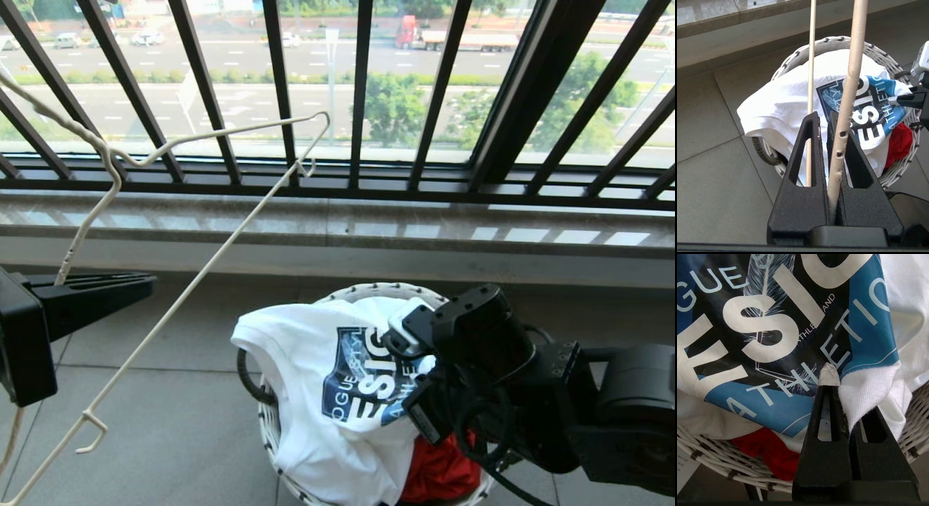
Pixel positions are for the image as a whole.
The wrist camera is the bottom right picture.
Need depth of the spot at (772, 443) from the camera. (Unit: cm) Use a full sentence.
The depth of the spot at (772, 443) is 21.3 cm.
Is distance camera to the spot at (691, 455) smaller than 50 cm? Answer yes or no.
yes
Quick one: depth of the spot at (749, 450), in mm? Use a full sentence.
The spot at (749, 450) appears at a camera distance of 231 mm.
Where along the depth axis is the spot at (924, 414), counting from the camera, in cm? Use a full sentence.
The spot at (924, 414) sits 25.0 cm from the camera.
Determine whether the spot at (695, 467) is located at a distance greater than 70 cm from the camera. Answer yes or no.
no
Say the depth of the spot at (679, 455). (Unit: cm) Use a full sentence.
The z-distance from the camera to the spot at (679, 455) is 34.1 cm.
